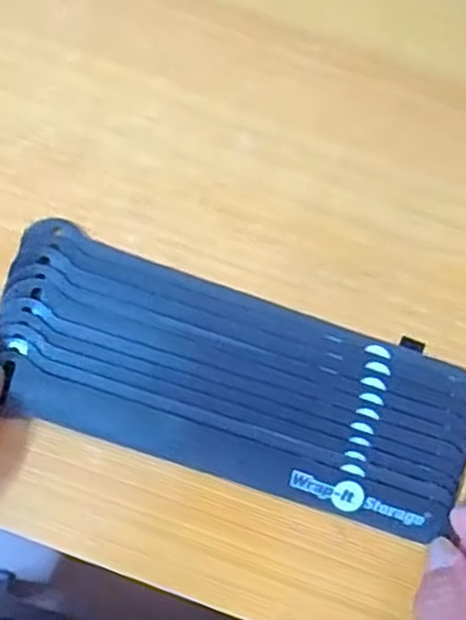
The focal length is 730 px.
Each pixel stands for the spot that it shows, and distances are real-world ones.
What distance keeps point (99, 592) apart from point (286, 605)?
0.541 m

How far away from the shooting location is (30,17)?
353mm

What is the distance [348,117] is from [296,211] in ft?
0.171

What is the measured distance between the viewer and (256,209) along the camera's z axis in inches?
13.03

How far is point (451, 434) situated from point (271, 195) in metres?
0.130

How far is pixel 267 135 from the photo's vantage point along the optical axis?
34.0cm

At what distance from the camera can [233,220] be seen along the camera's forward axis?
1.080 ft

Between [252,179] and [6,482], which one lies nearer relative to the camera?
[6,482]

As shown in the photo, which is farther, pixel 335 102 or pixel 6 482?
pixel 335 102

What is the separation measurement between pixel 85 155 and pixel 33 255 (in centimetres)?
5.5

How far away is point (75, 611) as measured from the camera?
781 mm

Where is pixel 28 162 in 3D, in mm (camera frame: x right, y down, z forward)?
(-92, -66, 332)

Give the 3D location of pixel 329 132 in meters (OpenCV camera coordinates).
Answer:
(0.045, -0.082, 0.342)

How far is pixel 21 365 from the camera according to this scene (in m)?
0.299

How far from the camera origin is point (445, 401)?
306 mm

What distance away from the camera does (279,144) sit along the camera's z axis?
1.114ft

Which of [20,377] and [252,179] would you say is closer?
[20,377]

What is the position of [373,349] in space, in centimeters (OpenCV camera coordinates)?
(6.0, 1.7, 31.4)

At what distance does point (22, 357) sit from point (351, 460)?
0.142 metres

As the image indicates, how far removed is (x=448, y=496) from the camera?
0.972 ft

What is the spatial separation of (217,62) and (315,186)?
2.95 inches
